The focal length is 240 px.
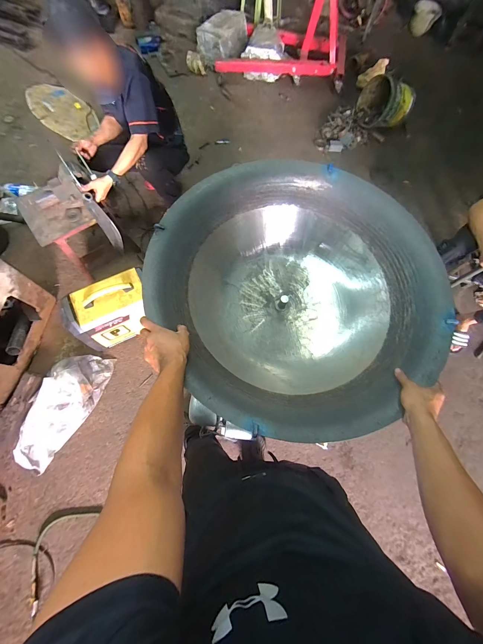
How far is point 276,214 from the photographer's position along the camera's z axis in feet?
2.644

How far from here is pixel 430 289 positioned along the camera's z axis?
0.655 m

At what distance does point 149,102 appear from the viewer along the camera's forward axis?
3.572 feet

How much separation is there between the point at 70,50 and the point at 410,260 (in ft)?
4.621

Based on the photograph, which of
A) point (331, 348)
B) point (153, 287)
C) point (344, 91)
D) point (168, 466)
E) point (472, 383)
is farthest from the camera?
point (344, 91)

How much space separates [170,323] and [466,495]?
2.000ft

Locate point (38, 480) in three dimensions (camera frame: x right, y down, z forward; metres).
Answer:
(-0.961, 0.747, 1.155)

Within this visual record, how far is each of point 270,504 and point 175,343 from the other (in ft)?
1.050

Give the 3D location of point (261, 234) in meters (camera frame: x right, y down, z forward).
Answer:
(0.065, -0.292, 0.814)

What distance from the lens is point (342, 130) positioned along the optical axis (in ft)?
6.329

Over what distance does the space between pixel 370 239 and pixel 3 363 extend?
1693 millimetres

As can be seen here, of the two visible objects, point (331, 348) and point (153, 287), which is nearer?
point (153, 287)

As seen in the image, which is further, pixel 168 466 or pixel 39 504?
pixel 39 504

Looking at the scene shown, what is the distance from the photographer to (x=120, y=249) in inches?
50.75

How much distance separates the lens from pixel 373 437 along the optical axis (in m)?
1.258

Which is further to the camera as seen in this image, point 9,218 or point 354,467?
point 9,218

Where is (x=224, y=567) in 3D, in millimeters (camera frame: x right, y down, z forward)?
(-17, 242, 240)

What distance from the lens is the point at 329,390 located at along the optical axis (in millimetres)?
624

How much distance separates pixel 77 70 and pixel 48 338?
1.249 m

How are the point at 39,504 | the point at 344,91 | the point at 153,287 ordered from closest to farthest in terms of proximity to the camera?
1. the point at 153,287
2. the point at 39,504
3. the point at 344,91

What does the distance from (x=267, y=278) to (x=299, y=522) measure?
67.9cm

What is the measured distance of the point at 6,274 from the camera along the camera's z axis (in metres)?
1.113

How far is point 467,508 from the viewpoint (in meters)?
0.346
